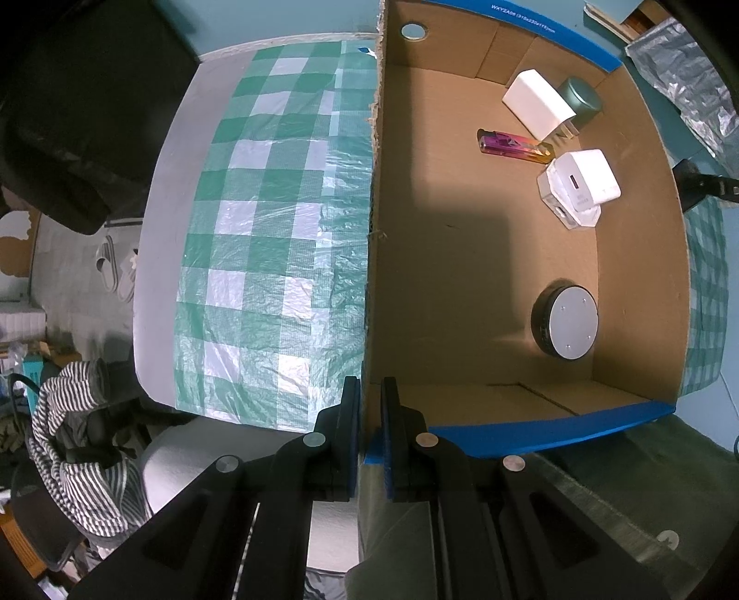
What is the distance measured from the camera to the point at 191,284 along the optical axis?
0.676 feet

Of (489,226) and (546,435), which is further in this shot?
(489,226)

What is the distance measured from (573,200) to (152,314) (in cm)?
38.3

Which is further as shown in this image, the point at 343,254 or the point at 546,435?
the point at 343,254

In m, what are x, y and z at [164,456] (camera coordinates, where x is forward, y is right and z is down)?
(0.457, -0.463, 0.332)

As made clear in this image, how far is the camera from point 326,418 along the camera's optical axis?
0.095 m

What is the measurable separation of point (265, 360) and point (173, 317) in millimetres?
96

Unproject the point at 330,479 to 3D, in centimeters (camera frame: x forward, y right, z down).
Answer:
(6.9, -1.0, 4.7)

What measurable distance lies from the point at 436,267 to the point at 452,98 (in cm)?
16.9

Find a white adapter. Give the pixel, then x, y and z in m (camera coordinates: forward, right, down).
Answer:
(538, 106), at (0.166, 0.150, -0.180)

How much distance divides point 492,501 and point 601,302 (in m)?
0.239

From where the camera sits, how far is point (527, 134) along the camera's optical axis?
0.202 m

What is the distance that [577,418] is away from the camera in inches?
4.48

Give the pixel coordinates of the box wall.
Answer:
(372,231)

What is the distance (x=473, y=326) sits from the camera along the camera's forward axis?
20.5 cm

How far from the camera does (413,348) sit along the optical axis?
20.5 cm

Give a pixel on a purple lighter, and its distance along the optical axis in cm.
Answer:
(515, 145), 19.1 cm

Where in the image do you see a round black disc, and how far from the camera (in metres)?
[566,321], 0.176 metres

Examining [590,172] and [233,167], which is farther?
[233,167]

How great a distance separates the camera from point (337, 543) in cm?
35.3

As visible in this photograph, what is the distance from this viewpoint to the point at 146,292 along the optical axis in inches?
8.07

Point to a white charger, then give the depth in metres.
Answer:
(579, 187), 0.163 metres
